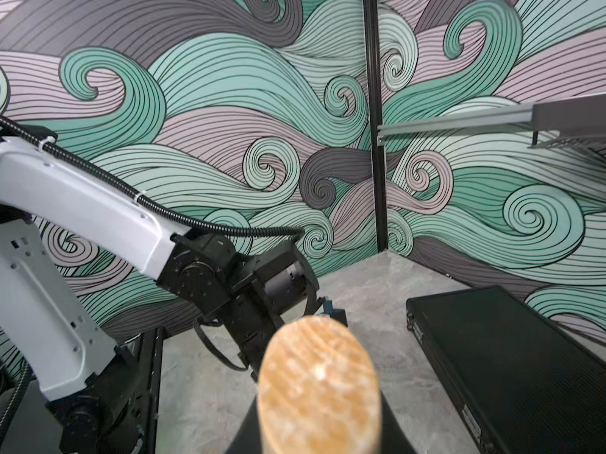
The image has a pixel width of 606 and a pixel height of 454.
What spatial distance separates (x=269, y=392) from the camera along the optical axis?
0.236ft

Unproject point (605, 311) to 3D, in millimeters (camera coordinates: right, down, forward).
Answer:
(578, 151, 459)

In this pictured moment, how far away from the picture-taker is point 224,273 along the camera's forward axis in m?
0.295

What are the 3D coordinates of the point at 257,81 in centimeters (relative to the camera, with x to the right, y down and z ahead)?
(-11.6, -35.5, 67.1)

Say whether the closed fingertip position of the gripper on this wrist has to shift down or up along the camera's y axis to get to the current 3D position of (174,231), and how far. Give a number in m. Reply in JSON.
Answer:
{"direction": "up", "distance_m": 0.045}

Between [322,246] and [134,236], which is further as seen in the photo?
[322,246]

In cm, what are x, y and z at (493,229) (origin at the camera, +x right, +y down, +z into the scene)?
(47.3, 0.5, 61.0)

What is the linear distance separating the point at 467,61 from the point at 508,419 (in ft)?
2.114

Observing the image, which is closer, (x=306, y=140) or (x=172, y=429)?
(x=172, y=429)

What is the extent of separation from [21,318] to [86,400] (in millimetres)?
115

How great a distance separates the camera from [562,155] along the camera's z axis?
461 mm

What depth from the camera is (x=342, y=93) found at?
78.4 centimetres

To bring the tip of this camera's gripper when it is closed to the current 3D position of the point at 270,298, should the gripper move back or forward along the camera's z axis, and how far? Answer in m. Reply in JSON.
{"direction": "forward", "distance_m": 0.219}

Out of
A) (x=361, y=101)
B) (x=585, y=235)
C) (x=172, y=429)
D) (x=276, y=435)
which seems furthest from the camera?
(x=361, y=101)

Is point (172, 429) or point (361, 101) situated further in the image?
point (361, 101)

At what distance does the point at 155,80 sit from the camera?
58.0cm

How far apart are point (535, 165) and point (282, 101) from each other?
24.07 inches

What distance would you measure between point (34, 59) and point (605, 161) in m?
1.041

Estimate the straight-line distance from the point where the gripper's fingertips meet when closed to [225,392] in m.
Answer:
0.033

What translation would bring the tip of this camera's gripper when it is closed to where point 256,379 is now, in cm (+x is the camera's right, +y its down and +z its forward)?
(-6.4, 13.4, 23.9)

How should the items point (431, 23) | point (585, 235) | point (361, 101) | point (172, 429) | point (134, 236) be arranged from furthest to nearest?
point (361, 101)
point (431, 23)
point (585, 235)
point (172, 429)
point (134, 236)

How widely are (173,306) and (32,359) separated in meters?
0.377

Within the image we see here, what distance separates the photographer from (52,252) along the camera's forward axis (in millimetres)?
555

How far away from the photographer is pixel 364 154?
86.9cm

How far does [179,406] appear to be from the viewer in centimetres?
45.8

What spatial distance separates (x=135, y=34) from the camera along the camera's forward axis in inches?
21.65

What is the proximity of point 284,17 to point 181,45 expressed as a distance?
10.75 inches
